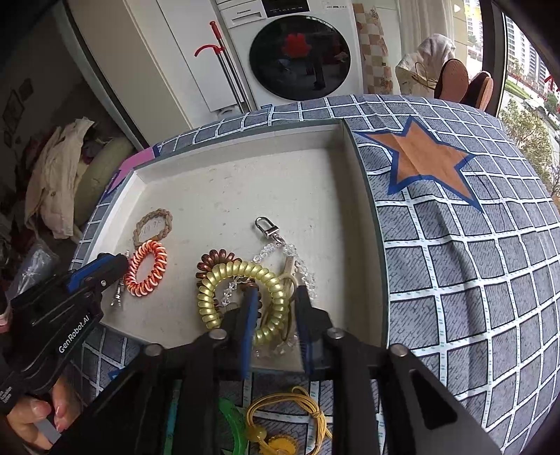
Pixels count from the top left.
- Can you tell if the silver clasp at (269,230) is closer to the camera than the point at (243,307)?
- no
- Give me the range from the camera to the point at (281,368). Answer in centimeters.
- roughly 11.5 centimeters
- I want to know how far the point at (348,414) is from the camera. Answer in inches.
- roughly 1.6 inches
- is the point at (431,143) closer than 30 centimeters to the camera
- yes
